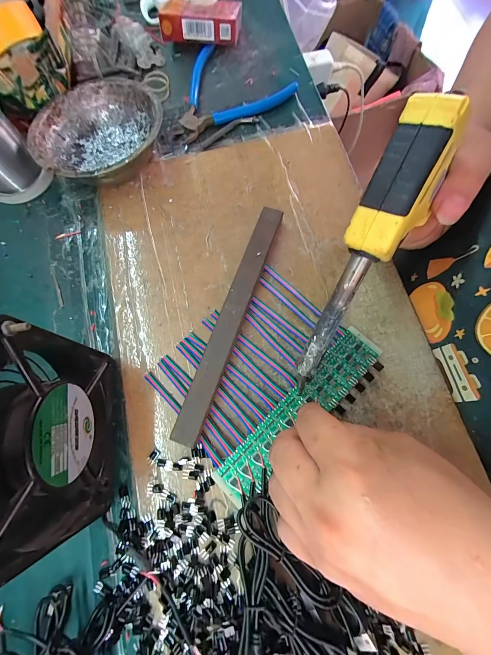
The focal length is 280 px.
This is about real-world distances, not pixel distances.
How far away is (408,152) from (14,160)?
1.164 feet

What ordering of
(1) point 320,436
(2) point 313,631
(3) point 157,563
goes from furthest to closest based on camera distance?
(3) point 157,563, (2) point 313,631, (1) point 320,436

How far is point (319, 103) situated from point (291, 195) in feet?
0.443

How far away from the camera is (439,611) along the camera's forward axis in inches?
4.50

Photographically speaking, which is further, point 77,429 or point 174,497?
point 174,497

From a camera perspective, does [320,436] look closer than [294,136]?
Yes

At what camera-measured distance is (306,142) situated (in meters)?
0.310

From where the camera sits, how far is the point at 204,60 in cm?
34.2

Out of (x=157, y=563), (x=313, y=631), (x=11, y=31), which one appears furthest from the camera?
(x=11, y=31)

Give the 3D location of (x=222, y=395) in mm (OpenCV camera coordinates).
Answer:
(-19, 56, 231)

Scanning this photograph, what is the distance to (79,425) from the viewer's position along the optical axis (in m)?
0.184

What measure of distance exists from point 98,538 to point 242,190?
12.95 inches

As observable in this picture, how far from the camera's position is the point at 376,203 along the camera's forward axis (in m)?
0.157

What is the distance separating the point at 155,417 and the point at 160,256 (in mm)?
148

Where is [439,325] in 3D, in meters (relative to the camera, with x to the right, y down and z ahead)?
(0.152, -0.001, 0.227)

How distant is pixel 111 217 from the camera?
0.283 m

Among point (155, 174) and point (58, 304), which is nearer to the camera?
point (58, 304)

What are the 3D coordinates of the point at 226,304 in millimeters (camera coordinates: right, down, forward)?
(-16, -20, 238)

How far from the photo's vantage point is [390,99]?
2.442 ft

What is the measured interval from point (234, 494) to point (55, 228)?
300 millimetres

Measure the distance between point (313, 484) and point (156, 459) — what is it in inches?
5.15

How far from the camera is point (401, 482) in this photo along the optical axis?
4.90 inches

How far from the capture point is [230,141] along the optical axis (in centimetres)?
31.3
